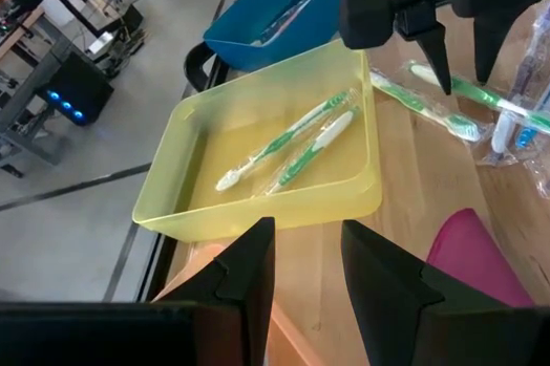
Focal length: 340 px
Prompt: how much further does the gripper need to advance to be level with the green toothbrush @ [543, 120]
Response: roughly 15.0 cm

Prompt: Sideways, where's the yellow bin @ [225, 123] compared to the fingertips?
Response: left by 9.1 cm

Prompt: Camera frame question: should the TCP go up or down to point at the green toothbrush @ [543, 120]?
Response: up

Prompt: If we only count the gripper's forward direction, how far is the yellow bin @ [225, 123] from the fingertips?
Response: roughly 37.3 cm

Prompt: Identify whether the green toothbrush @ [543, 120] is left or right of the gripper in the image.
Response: right

